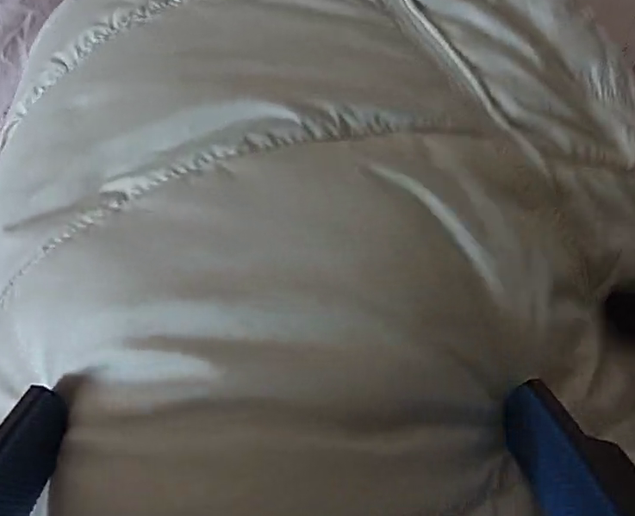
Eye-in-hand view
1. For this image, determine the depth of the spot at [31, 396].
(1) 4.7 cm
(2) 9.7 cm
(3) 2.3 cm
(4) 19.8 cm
2
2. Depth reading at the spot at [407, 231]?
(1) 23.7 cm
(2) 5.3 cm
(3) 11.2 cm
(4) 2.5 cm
3
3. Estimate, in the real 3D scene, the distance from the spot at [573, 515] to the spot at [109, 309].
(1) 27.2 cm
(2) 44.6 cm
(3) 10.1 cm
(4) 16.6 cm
3
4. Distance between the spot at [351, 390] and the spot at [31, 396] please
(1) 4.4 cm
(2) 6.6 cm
2
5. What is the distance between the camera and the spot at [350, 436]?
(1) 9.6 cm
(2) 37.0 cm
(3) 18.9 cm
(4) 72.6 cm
1
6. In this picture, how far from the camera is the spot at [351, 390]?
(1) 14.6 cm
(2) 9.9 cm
2
